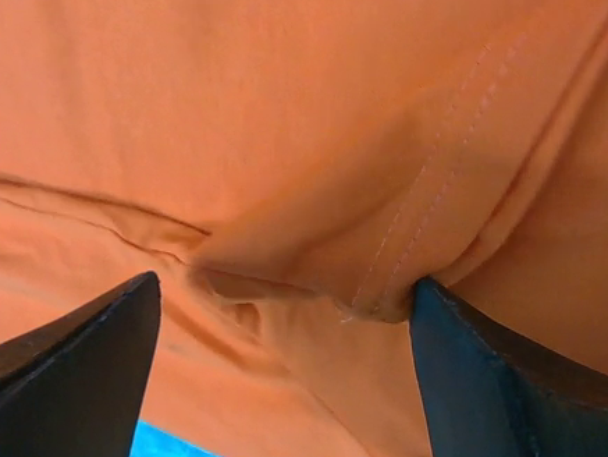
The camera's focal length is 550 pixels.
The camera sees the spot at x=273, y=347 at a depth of 17.7 centimeters.
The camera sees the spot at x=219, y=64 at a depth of 15.0 centimeters.
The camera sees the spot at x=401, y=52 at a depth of 12.7 centimeters.
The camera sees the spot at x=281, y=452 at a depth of 20.0 centimeters.
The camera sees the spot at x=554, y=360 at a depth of 8.8 centimeters.
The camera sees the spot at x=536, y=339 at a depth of 14.1 centimeters.
